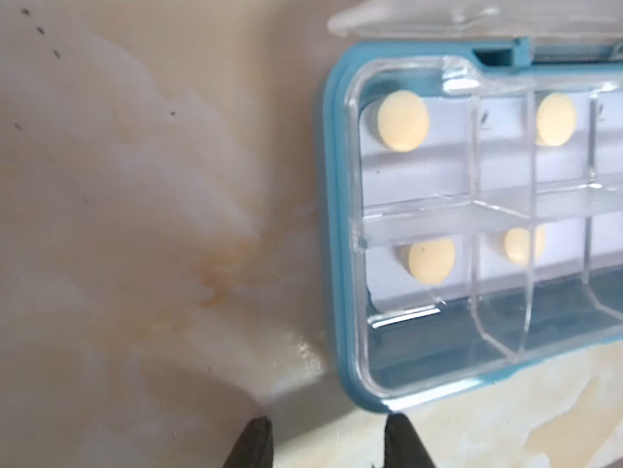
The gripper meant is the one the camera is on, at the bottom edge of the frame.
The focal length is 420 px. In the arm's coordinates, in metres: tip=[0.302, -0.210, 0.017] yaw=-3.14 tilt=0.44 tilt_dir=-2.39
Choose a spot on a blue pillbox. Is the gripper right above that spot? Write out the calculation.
Blue pillbox: pixel (537, 226)
Going straight down, the gripper lands at: (311, 432)
Gap right in the image ≈ 0.053 m
Gap up in the image ≈ 0.045 m
Image right, in the arm's axes = (cos(yaw), sin(yaw)) = (cos(-3.14), sin(-3.14)) = (-1.000, -0.002)
Image up, in the arm's axes = (-sin(yaw), cos(yaw)) = (0.002, -1.000)
Move = gap right × image right + gap up × image up = 0.053 × (-1.000, -0.002) + 0.045 × (0.002, -1.000) = (-0.053, -0.045) m
Target = tip + move = (0.302, -0.210) + (-0.053, -0.045) = (0.249, -0.255) m
Length of the move = √((-0.053)² + (-0.045)²) = 0.070 m
Lined up (within 0.02 m)? 0.070 ≥ 0.02, so no
